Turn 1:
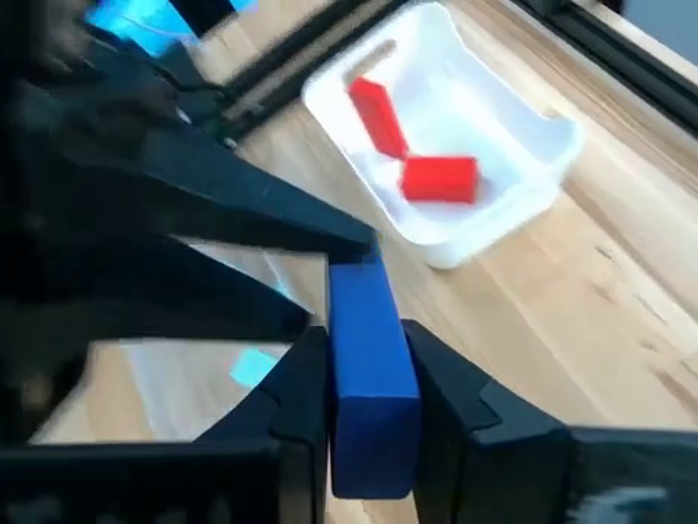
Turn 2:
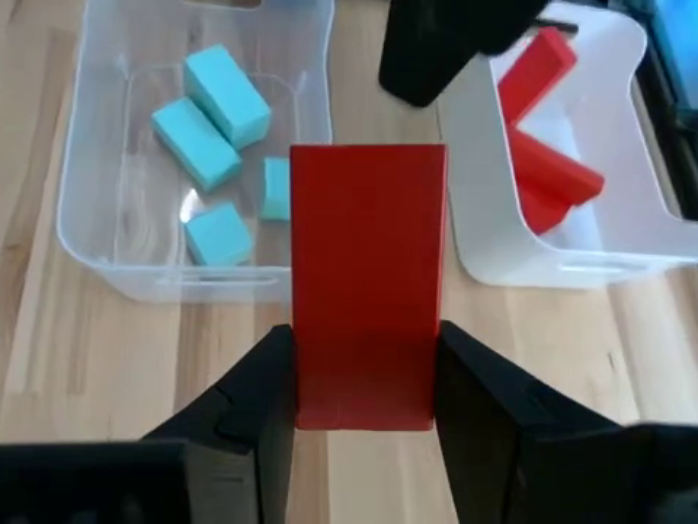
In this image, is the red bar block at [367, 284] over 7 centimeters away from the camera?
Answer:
yes
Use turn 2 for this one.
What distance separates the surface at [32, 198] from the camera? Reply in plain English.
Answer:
The surface at [32, 198] has a depth from the camera of 27.4 centimeters.
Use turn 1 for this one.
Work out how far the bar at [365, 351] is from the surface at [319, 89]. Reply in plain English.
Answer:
The vector from the bar at [365, 351] to the surface at [319, 89] has a length of 36.8 centimeters.
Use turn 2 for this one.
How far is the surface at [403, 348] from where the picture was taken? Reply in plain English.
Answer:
The scene depth at the surface at [403, 348] is 9.7 centimeters.
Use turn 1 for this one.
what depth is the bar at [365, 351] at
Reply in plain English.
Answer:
The bar at [365, 351] is at a depth of 8.6 centimeters.
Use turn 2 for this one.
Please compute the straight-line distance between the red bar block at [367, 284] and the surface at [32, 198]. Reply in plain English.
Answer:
The distance from the red bar block at [367, 284] to the surface at [32, 198] is 27.1 centimeters.
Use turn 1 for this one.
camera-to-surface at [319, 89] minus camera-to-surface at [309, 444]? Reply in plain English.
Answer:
From the camera, the surface at [319, 89] is more distant than the surface at [309, 444] by 35.3 centimeters.
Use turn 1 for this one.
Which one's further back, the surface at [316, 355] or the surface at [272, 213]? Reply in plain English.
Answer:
Of the surface at [316, 355] and the surface at [272, 213], the more remote from the camera is the surface at [272, 213].
